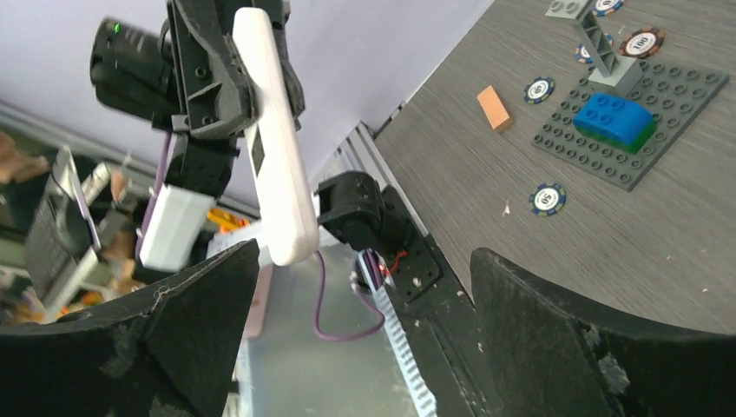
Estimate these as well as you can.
Let me know the depth of the point at (67, 116).
61.0 cm.
how far between the point at (318, 147) and the point at (691, 137)
60.6 cm.
The point at (686, 216) is how far from the camera?
32.3 cm.
